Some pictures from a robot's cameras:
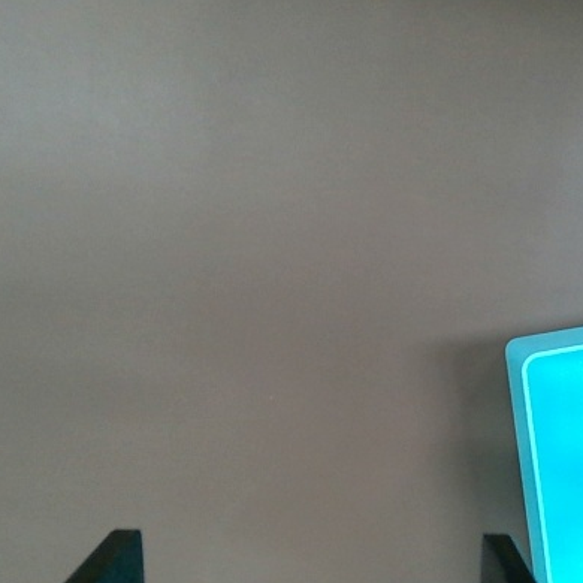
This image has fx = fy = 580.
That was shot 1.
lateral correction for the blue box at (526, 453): right
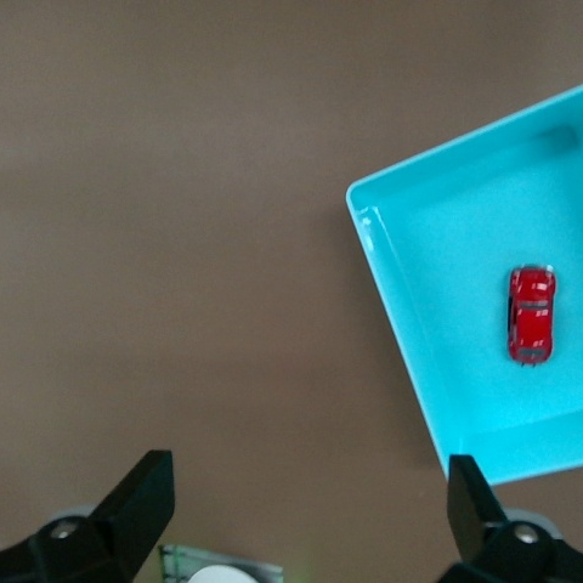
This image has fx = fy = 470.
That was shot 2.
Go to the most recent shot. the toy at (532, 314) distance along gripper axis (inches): 13
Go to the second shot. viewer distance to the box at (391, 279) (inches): 20
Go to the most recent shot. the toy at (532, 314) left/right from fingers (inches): right by 8
